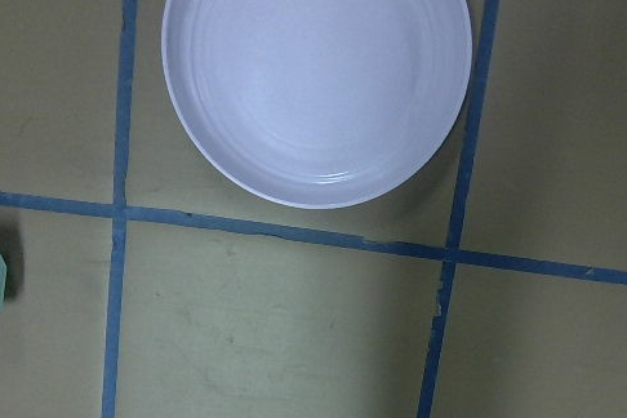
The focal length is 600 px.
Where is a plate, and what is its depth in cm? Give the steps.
Location: (319, 93)
Edges: (170, 96), (463, 96)
Apparent span = 463 - 170 = 293 px
Physical span ≈ 19.3 cm
Depth = focal length × physical span / apparent span = 600 × 19.3 / 293 = 39.5 cm
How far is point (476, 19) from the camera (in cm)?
40.6
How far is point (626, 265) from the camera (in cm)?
43.8
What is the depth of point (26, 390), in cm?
46.2
